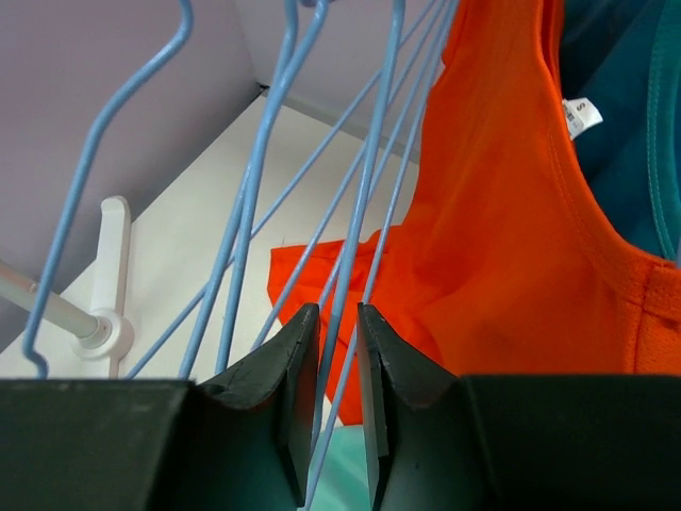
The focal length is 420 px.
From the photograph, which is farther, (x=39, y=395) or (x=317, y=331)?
(x=317, y=331)

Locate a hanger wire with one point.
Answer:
(350, 245)

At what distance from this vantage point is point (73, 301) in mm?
509

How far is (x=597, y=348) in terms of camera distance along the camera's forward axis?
0.449 feet

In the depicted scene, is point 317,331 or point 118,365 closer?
point 317,331

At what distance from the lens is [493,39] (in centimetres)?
26.3

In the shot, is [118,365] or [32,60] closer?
[32,60]

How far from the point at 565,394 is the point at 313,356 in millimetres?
92

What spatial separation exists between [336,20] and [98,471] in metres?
0.550

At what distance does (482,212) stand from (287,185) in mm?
349

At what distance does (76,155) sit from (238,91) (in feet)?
0.904

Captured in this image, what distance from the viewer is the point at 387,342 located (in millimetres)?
104

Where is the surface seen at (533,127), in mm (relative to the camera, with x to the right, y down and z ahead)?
(92, -59, 195)

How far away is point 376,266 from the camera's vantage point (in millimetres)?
460

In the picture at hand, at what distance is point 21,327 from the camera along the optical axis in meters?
0.517

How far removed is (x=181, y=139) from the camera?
61.0 centimetres

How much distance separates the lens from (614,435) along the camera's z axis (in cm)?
3.0

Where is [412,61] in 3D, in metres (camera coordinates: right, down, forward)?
(0.086, -0.218, 0.472)
